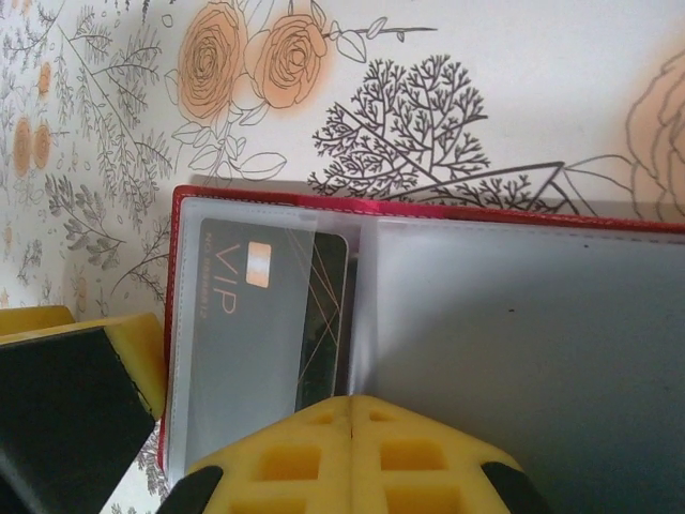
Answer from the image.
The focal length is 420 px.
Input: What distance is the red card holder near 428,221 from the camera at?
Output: 0.087 metres
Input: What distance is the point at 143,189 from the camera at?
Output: 0.170 metres
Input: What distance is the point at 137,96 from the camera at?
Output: 0.174 metres
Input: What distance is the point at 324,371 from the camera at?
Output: 0.105 metres
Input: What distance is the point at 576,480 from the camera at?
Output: 0.072 metres
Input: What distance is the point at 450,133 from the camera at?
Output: 0.088 metres
